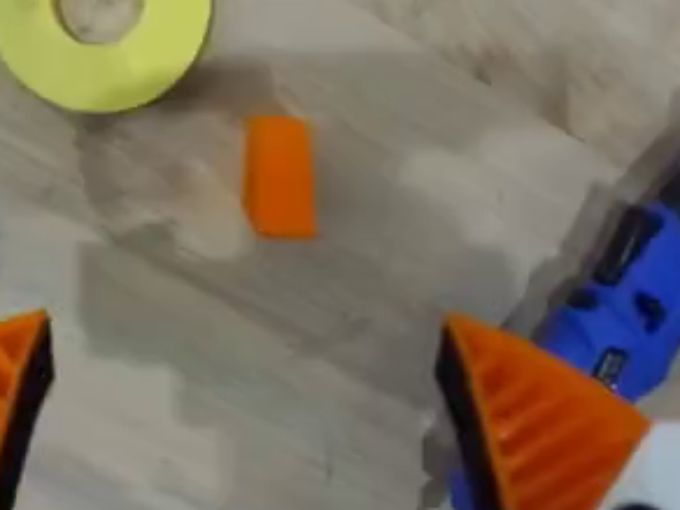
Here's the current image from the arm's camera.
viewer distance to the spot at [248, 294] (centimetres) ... 37.1
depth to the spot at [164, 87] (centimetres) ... 33.5
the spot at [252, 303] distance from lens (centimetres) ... 37.2
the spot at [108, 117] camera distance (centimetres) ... 34.8
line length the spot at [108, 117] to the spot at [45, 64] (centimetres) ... 3.4
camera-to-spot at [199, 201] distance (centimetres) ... 36.0
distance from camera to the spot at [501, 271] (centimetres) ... 39.0
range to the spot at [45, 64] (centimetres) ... 32.5
